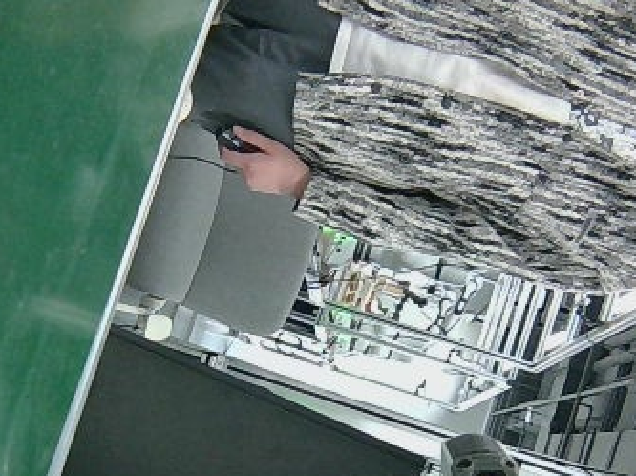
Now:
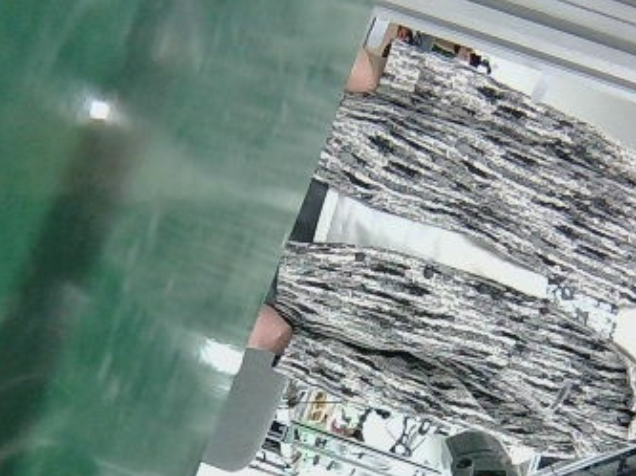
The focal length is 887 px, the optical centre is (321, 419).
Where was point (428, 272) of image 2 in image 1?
[447, 102]
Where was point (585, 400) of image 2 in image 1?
[611, 232]
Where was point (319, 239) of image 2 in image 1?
[335, 70]
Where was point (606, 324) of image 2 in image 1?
[632, 150]
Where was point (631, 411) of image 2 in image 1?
out of view
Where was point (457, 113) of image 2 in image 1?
out of view
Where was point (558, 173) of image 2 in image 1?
out of view
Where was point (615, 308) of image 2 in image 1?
out of view
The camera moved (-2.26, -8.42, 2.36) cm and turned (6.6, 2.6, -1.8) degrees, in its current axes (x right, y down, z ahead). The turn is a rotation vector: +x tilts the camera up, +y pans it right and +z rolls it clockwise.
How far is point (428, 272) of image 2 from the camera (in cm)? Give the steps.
Same point in image 1: (447, 102)
Lens distortion: small
Without the rotation = (447, 102) rotated by (-6.6, -2.6, 1.8) degrees = (411, 218)
Parallax in y = 218 − 272 = -54 px
Pixels from centre = 218 − 419 = -201 px
Depth = (focal length × move down − pixels from centre × move ahead) ÷ parallax = (887 × (-8.42) − (-201) × 2.36) ÷ (-54) = (-7468.54 − (-474.36)) ÷ (-54) = -6994.18 ÷ (-54) = 129.5 cm
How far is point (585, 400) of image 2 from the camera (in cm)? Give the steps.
Same point in image 1: (611, 232)
Lens distortion: small
Without the rotation = (611, 232) rotated by (-6.6, -2.6, 1.8) degrees = (567, 347)
Parallax in y = 347 − 400 = -53 px
Pixels from centre = 347 − 419 = -72 px
Depth = (focal length × move down − pixels from centre × move ahead) ÷ parallax = (887 × (-8.42) − (-72) × 2.36) ÷ (-53) = (-7468.54 − (-169.92)) ÷ (-53) = -7298.62 ÷ (-53) = 137.7 cm
